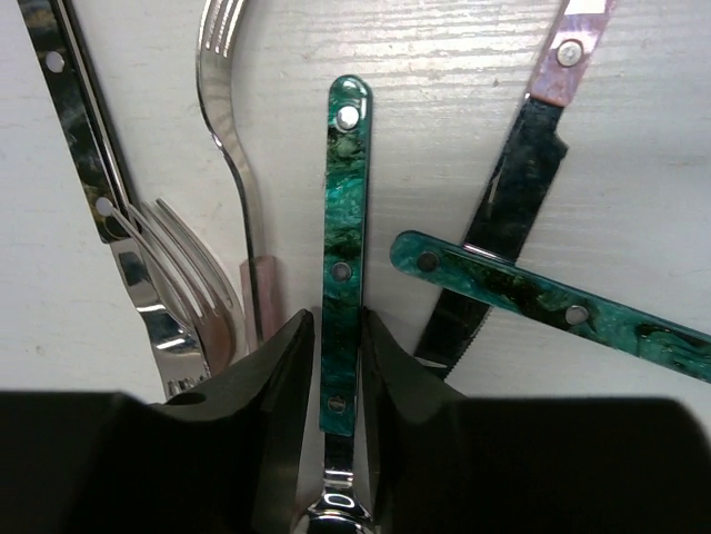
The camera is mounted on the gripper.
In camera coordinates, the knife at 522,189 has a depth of 5 in.
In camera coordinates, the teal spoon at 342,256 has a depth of 5 in.
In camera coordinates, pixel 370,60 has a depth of 5 in.
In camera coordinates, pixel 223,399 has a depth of 3 in.
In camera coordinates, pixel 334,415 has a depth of 6 in.
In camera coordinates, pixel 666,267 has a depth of 5 in.
